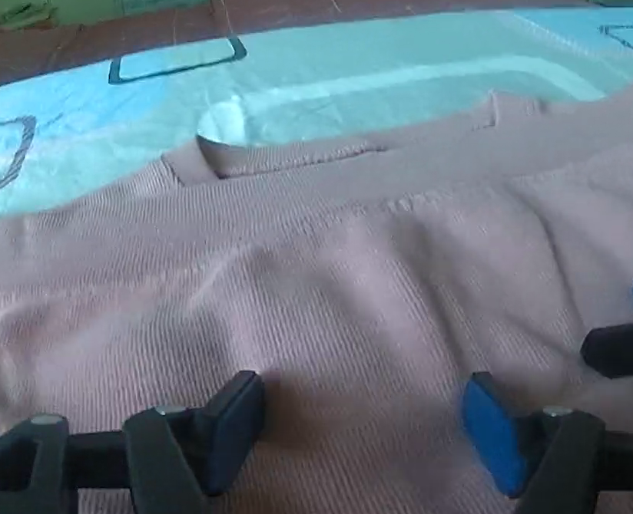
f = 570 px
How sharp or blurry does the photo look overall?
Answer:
The photo looks somewhat soft and slightly blurry overall.
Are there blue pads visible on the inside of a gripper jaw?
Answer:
Yes, a blue pad is visible on a gripper jaw.
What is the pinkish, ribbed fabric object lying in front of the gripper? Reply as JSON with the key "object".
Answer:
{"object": "garment"}
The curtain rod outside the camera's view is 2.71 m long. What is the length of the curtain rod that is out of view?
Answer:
The curtain rod is 2.71 m long.
Estimate the true distance between the light blue sheet at <379, 70> and the surface at <260, 411>. A rough figure will do.
Answer:
~289 millimetres.
what depth is the light blue sheet at <379, 70> at
A rough figure will do.
Answer:
~373 millimetres.
